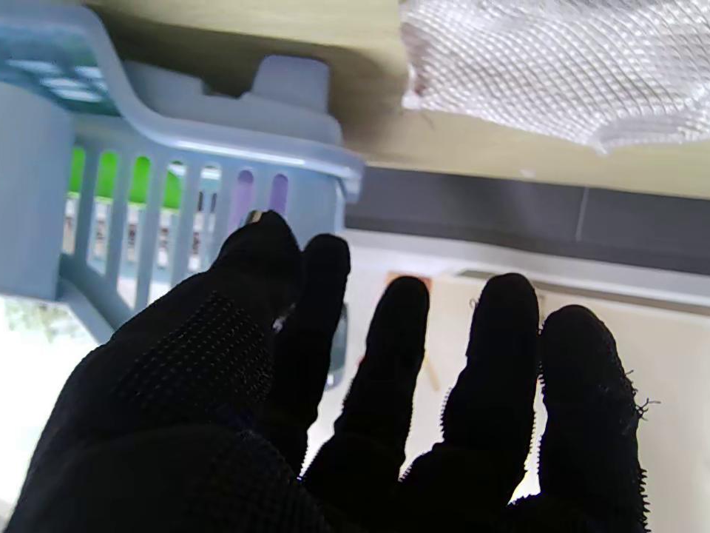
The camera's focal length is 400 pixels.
Length of the straight line joining the cloth located at x=605, y=66 and the spot at x=672, y=163 in mm? A rough figure will do. Tell me briefly. -> approx 275 millimeters
Measure the straight-line distance from the spot at x=87, y=266 to the spot at x=56, y=206. [mm] A rough figure will do. Tell me briefly. -> 39 millimeters
Given 270 millimeters, is the cloth located at x=605, y=66 nearer the camera than that? -> Yes
